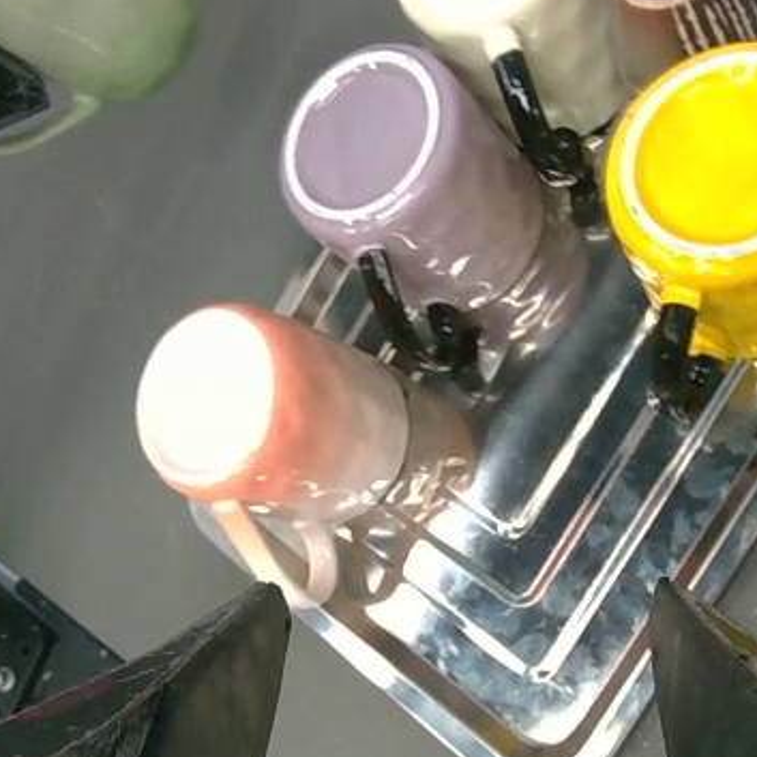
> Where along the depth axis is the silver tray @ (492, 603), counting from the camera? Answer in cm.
Roughly 37.0 centimetres.
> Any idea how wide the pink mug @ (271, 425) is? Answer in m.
0.114 metres, roughly.
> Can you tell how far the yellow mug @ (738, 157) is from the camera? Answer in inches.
It's about 10.5 inches away.
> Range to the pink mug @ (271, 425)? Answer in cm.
About 32.1 centimetres.
